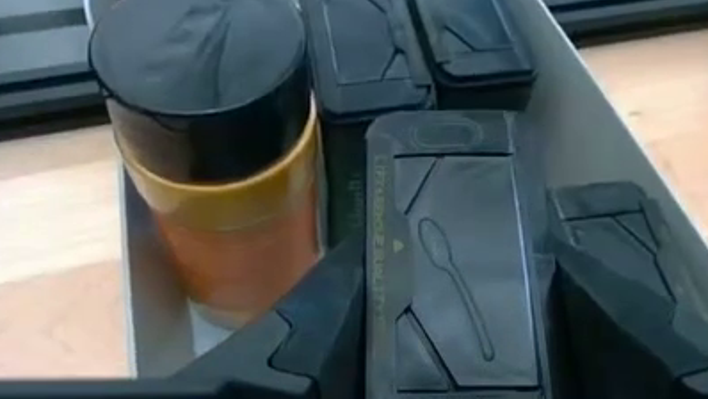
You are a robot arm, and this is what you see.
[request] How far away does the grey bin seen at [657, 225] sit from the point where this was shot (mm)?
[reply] 127 mm
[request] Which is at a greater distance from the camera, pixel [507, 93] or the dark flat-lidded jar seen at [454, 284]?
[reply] pixel [507, 93]
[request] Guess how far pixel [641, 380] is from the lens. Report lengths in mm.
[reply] 62 mm
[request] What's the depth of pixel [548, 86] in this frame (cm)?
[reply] 17.7 cm
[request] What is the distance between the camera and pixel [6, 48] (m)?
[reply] 1.464 m
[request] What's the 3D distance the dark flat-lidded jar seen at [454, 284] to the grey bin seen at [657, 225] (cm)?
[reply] 6.8 cm
